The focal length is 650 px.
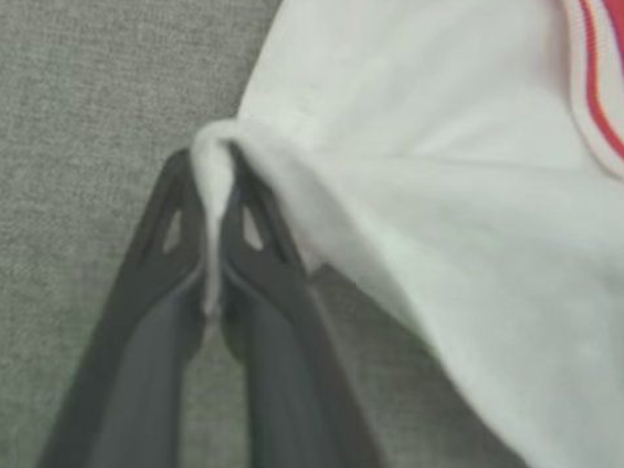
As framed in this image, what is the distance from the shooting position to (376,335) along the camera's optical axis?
0.433 feet

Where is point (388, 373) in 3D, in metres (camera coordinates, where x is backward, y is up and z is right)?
(-0.132, -0.026, 0.014)

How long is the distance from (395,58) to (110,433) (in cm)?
11.4

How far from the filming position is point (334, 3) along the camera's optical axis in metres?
0.152

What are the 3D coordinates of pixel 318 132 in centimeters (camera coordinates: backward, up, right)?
(-13.8, 2.2, 0.1)

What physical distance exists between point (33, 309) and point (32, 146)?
0.105 feet

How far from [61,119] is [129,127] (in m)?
0.014

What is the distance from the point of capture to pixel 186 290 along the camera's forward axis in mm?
77

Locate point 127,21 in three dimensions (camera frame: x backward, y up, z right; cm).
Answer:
(-13.5, 4.7, -4.1)

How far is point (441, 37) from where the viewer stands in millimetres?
155

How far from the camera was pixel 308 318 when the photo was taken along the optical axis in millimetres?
77

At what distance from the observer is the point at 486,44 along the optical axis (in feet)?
0.519

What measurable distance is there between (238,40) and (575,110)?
79mm

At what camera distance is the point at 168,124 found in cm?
13.1

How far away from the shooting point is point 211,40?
0.461ft

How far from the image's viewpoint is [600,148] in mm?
154

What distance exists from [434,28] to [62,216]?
97 mm
